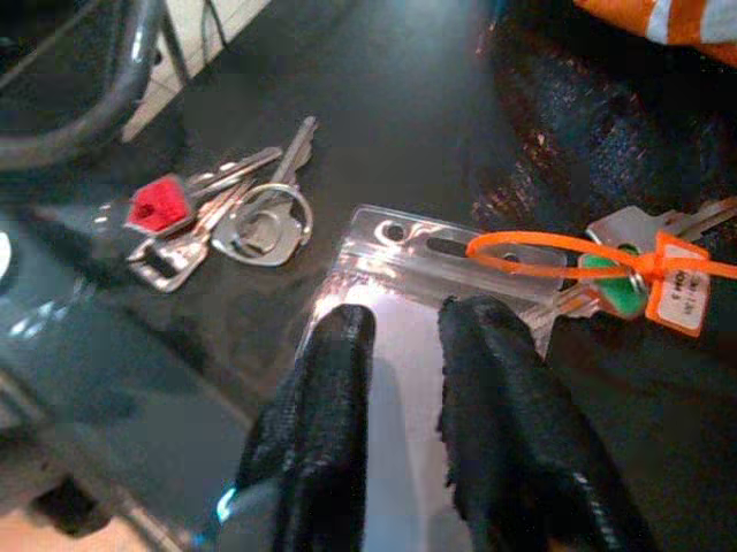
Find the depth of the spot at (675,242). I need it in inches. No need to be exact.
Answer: 5 in
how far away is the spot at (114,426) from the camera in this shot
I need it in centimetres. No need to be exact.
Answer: 13 cm
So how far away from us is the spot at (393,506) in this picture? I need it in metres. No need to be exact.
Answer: 0.10 m
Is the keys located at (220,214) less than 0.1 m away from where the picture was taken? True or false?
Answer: false
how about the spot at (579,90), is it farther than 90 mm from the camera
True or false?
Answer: true
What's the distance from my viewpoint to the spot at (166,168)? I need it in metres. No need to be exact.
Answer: 0.15 m
